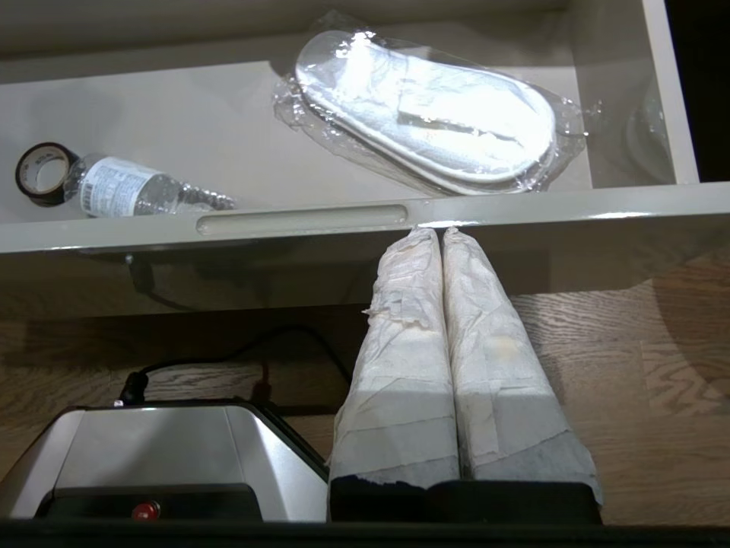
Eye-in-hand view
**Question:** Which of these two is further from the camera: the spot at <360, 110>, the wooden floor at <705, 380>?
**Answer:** The wooden floor at <705, 380>

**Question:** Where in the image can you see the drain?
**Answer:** I can't tell, because I don't see any drain.

